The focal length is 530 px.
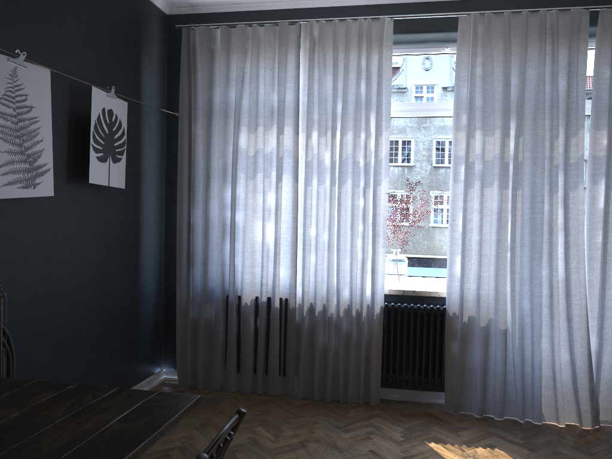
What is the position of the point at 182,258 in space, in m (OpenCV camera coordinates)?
(-0.96, 0.16, 4.10)

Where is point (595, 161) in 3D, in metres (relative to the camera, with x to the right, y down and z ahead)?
(1.92, -0.51, 3.52)

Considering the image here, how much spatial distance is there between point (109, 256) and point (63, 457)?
2315mm

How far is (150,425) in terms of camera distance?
1581 mm

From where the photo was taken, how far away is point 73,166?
3.12m

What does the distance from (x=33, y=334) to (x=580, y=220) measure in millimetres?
3424

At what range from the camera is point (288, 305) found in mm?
3964

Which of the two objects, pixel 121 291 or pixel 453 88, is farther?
pixel 453 88

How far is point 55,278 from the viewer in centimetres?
300

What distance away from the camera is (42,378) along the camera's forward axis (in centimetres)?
292

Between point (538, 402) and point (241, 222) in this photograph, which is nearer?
point (538, 402)

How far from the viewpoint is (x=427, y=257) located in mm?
4136

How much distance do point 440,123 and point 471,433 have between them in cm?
224

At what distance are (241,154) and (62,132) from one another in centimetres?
135

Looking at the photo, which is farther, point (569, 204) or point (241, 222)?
point (241, 222)

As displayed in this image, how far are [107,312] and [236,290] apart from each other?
96 centimetres

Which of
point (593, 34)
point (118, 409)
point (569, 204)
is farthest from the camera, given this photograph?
point (593, 34)

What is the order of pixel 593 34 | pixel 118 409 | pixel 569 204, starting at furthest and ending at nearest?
pixel 593 34 > pixel 569 204 > pixel 118 409

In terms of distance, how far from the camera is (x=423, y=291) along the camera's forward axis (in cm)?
389

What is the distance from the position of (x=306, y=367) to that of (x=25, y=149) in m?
2.38

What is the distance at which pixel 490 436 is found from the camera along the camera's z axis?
335 centimetres

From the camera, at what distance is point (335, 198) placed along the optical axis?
3826mm

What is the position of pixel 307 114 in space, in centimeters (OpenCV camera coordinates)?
(1, -89, 383)
